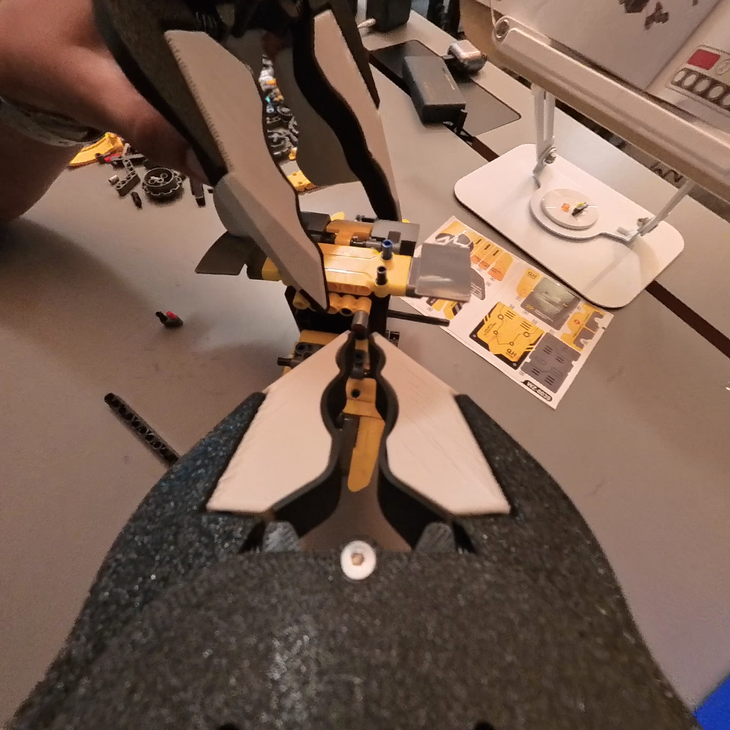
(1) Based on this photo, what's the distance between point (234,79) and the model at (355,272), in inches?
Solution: 3.2
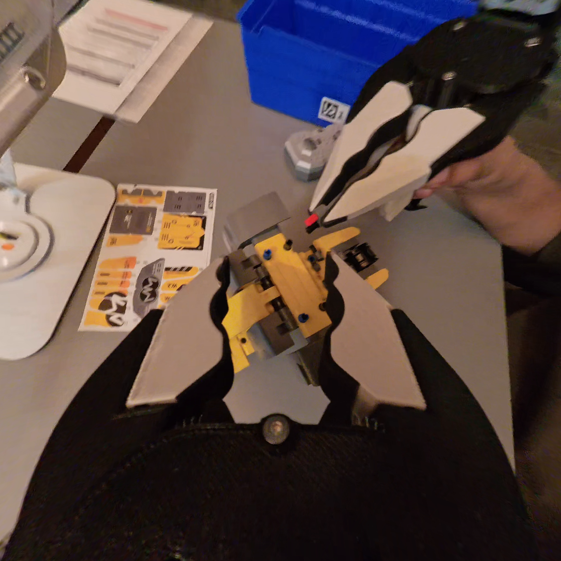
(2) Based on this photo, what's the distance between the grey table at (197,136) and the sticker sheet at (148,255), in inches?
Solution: 7.7
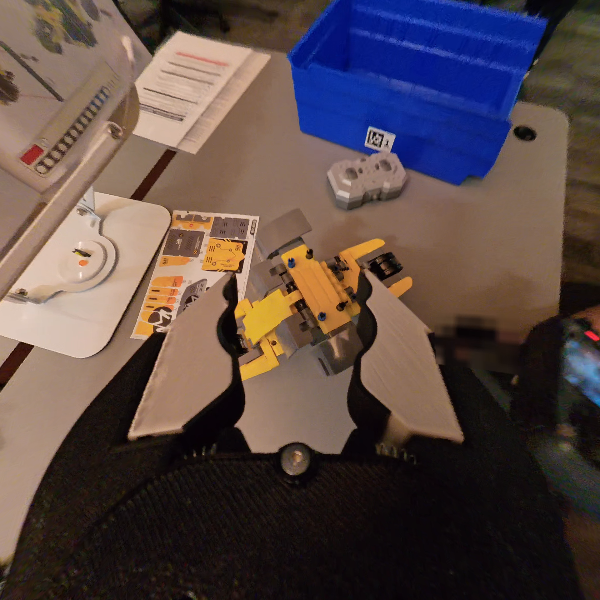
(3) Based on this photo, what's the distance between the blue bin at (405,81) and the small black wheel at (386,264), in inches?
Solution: 16.5
